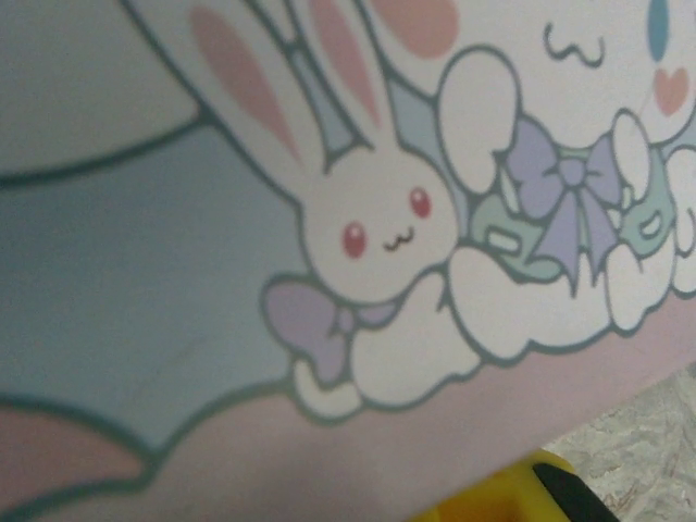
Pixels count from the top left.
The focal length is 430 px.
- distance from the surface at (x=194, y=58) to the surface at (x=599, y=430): 23 centimetres
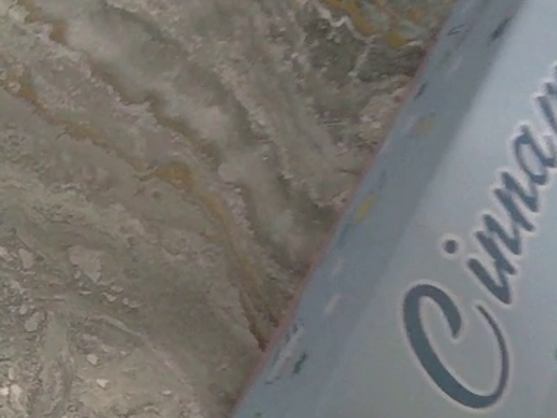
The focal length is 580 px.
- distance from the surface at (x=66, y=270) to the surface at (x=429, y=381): 10 centimetres
